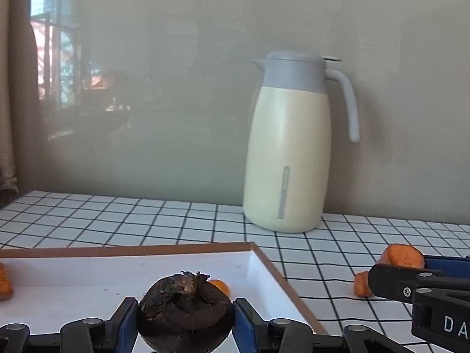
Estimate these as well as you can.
(1) Which way, right or left in the camera view, would the dark fruit located at (185,315) need to slide to close the horizontal gap with the jug? Answer in JSON.
Solution: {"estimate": "right"}
(2) If this photo were flipped upside down, would the jug appear above the dark fruit located at (185,315)? Answer in JSON.
Solution: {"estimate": "no"}
(3) A robot must accept the correct claim about distance to the camera. Which does it accept: the jug is nearer or the dark fruit located at (185,315) is nearer? Answer in JSON.
Solution: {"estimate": "the dark fruit is nearer"}
(4) In a copy of this image mirrored top-to-bottom, is the jug to the left or right of the dark fruit located at (185,315)? Answer in JSON.
Solution: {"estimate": "right"}
(5) Would the jug need a longer hook than the dark fruit located at (185,315) to pull it in to the camera? Answer in JSON.
Solution: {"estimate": "yes"}
(6) Turn the image upside down: which of the jug or the dark fruit located at (185,315) would now appear higher? Answer in JSON.
Solution: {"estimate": "the dark fruit"}
